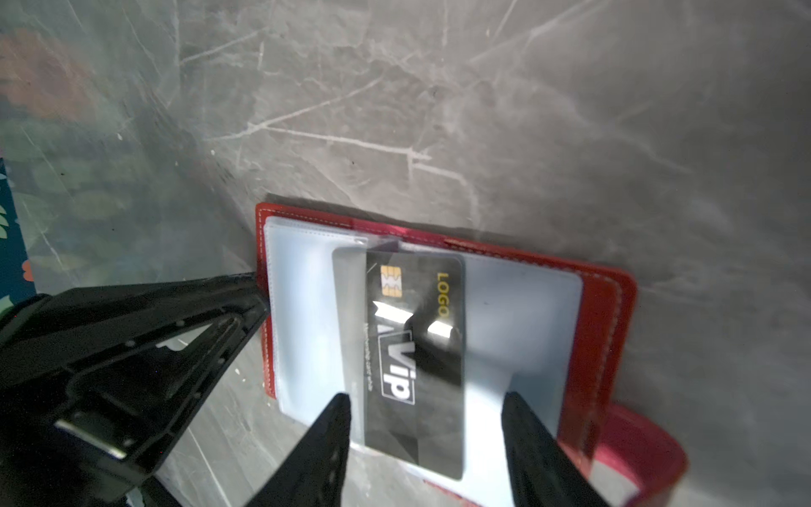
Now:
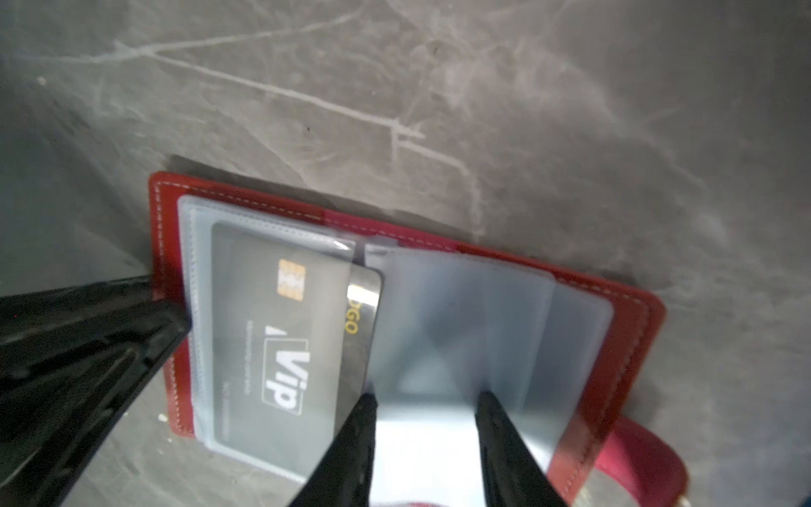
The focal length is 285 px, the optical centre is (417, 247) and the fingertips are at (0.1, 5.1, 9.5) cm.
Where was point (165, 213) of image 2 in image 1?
[262, 230]
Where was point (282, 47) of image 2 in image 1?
[336, 109]
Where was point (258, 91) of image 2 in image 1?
[323, 141]
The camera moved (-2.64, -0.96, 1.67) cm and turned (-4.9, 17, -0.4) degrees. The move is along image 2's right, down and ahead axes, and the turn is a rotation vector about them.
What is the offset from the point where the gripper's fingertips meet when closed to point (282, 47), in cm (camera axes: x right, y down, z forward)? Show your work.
In image 1: (336, 109)
Lens distortion: small
Without the rotation = (336, 109) rotated by (4.9, -17, 0.4) degrees = (227, 52)
Shift in x = 227 − 282 = -55 px
Pixels from centre = 227 − 417 = -190 px
Depth = (focal length × move right − pixels from centre × move ahead) / shift = (285 × (-2.64) − (-190) × 1.67) / (-55) = (-752.4 − (-317.3)) / (-55) = -435.1 / (-55) = 7.9 cm
Right of the camera ≈ -3.8 cm
Down from the camera ≈ -5.2 cm
From the fingertips = (right, down, depth) − fingertips = (-3.8, -5.2, 7.9) − (0.1, 5.1, 9.5) = (-3.9, -10.3, -1.6) cm
Would closing now pinch that exact spot? no
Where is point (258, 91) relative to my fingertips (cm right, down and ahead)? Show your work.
In image 1: (323, 141)
Lens distortion: small
Without the rotation = (323, 141) rotated by (4.9, -17, 0.4) degrees = (210, 90)
Shift in x = 210 − 258 = -48 px
Pixels from centre = 210 − 417 = -207 px
Depth = (focal length × move right − pixels from centre × move ahead) / shift = (285 × (-2.64) − (-207) × 1.67) / (-48) = (-752.4 − (-345.69)) / (-48) = -406.71 / (-48) = 8.5 cm
Right of the camera ≈ -4.7 cm
Down from the camera ≈ -4.3 cm
From the fingertips = (right, down, depth) − fingertips = (-4.7, -4.3, 8.5) − (0.1, 5.1, 9.5) = (-4.8, -9.4, -1.0) cm
Would closing now pinch that exact spot? no
